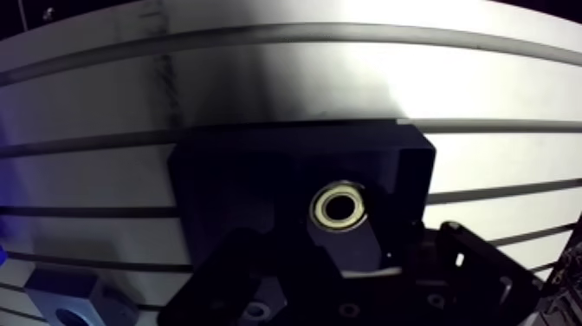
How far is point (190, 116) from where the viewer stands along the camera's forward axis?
0.547 feet

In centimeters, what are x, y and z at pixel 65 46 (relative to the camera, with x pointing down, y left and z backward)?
(-6.5, 11.5, -14.4)

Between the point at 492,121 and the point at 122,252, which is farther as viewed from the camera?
the point at 122,252

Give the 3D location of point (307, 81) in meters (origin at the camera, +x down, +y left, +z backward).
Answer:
(-0.042, -0.014, -0.159)

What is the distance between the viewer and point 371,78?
6.23 inches

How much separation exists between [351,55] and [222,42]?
63 mm

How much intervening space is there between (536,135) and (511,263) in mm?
126

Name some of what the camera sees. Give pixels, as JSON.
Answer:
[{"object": "pale metal ring", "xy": [339, 208]}]

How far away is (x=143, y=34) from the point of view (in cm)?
14.5

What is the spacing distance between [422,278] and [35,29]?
0.218m

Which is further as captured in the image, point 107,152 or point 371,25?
point 107,152

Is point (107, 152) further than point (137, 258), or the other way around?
point (137, 258)

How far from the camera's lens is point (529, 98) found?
0.527ft

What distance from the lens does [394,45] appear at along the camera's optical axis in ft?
0.492

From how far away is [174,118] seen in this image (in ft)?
0.547

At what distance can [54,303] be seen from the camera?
8.34 inches

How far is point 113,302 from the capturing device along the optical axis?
0.228 meters

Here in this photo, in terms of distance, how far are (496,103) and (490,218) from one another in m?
0.089
